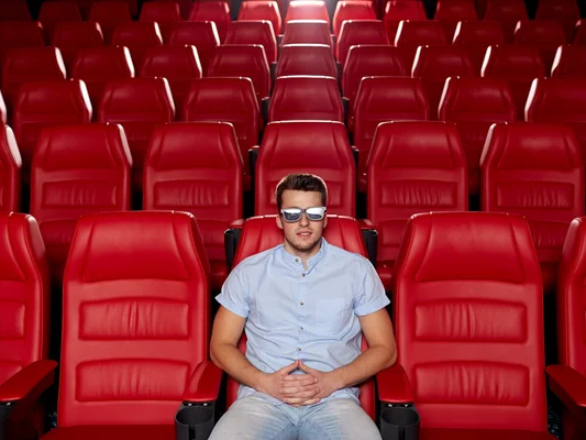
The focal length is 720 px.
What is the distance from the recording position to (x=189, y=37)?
6004mm

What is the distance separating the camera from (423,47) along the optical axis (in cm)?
495

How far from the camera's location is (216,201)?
3.03 metres

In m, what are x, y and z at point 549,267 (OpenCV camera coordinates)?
(0.93, 0.17, 2.58)

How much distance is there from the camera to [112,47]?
5035 millimetres

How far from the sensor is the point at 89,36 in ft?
19.8

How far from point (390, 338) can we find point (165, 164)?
154 centimetres

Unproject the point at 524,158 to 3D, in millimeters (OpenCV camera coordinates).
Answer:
(977, -257, 3007)

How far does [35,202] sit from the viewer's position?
3.04 metres

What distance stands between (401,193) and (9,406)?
6.15 ft

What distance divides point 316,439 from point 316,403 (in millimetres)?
89

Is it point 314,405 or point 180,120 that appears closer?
point 314,405

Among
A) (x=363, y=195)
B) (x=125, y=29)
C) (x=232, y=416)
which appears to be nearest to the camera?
(x=232, y=416)

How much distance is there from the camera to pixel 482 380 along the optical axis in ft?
6.13

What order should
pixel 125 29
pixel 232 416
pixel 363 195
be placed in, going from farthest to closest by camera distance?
pixel 125 29, pixel 363 195, pixel 232 416

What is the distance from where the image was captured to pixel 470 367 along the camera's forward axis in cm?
188

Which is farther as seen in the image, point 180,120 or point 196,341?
point 180,120

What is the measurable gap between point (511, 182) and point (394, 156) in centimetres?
51

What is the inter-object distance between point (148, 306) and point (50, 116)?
92.2 inches

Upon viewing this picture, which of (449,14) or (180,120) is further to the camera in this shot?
(449,14)

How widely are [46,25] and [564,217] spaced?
5.65 metres

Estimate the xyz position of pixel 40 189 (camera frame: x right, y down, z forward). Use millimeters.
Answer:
(-1062, -127, 3035)

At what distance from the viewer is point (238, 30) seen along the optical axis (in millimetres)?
6052
